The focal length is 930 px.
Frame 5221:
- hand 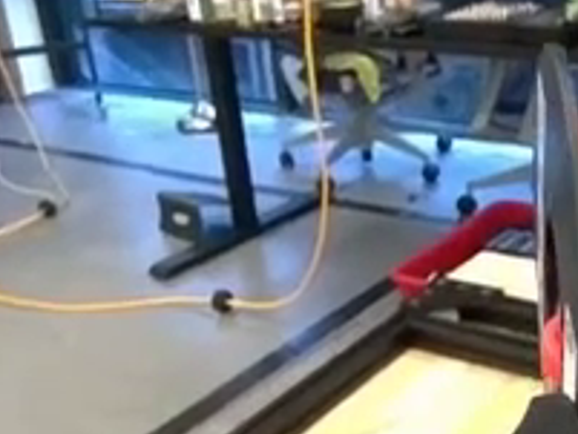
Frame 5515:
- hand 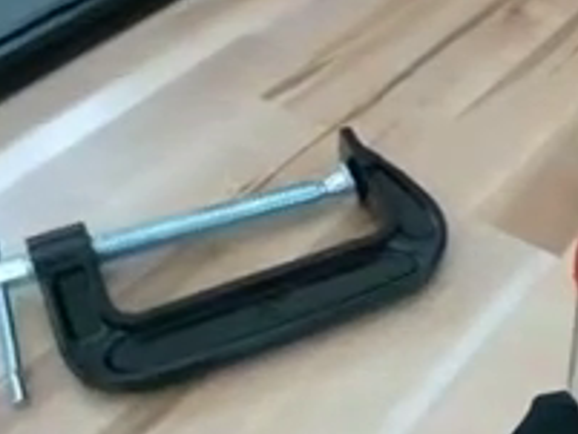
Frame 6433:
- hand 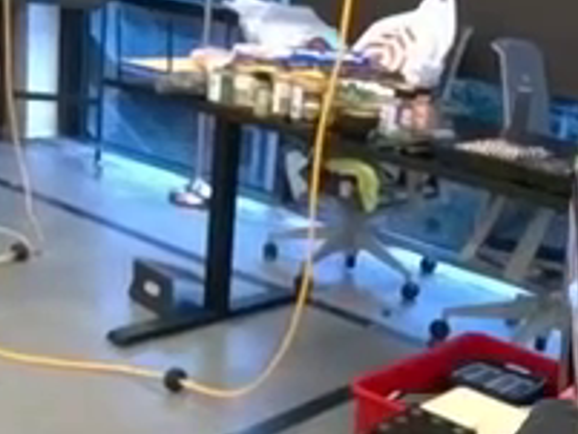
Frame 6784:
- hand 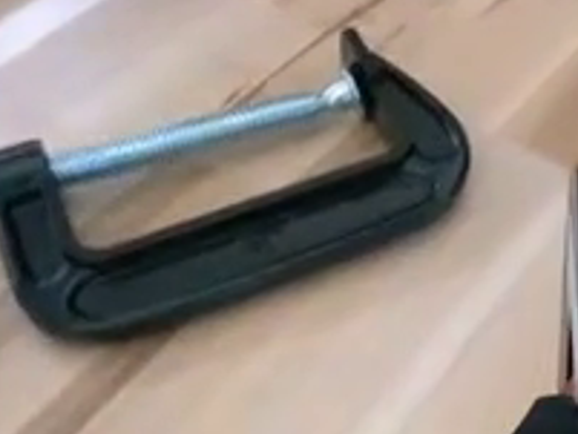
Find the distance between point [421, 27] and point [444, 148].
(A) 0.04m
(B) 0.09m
(B) 0.09m
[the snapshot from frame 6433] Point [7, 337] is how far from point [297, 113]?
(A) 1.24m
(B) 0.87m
(A) 1.24m
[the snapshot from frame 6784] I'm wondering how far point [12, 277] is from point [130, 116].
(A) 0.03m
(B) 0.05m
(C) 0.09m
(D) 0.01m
(C) 0.09m
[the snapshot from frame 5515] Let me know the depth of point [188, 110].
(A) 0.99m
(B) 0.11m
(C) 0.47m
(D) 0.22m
(C) 0.47m
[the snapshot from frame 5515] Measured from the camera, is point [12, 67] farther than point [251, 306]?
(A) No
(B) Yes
(B) Yes
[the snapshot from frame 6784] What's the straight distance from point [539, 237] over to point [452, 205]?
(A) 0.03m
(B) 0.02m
(A) 0.03m
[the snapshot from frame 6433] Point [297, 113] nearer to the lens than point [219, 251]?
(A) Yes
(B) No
(A) Yes
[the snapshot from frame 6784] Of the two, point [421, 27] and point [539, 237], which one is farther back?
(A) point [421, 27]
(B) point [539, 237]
(A) point [421, 27]
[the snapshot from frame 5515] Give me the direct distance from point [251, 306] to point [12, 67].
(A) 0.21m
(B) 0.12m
(A) 0.21m
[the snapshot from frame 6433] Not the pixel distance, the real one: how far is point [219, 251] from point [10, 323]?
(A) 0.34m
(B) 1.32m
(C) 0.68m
(C) 0.68m
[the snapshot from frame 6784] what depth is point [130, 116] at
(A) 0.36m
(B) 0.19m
(A) 0.36m
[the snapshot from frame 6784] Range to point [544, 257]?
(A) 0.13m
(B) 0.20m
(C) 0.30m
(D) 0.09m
(C) 0.30m
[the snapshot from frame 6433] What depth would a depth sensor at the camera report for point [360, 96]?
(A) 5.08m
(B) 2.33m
(B) 2.33m
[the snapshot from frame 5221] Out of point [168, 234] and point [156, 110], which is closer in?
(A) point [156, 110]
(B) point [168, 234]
(B) point [168, 234]
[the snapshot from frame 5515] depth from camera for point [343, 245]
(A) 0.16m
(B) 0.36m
(B) 0.36m
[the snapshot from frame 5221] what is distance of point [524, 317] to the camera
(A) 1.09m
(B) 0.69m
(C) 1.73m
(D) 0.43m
(B) 0.69m
